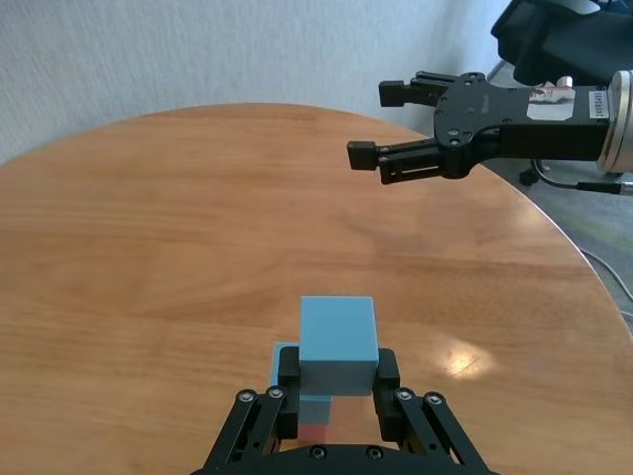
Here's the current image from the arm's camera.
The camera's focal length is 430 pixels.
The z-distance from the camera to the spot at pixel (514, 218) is 0.371 m.
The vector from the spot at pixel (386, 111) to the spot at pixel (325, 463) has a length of 1.210 m.
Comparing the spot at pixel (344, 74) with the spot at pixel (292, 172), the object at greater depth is the spot at pixel (344, 74).
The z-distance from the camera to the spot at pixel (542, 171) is 1.646 m.
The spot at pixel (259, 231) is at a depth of 0.363 m.
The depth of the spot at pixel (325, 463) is 0.103 m.
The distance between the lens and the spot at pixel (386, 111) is 1.226 m.
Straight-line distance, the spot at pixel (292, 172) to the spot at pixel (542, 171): 1.520 m.
